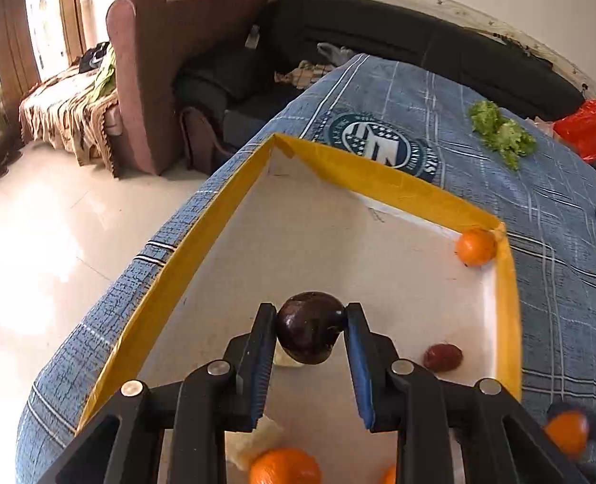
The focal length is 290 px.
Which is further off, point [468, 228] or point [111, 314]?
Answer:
Point [468, 228]
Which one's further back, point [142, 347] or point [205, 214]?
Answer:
Point [205, 214]
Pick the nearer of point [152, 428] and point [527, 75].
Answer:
Point [152, 428]
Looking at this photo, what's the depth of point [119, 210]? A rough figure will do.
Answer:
1219 millimetres
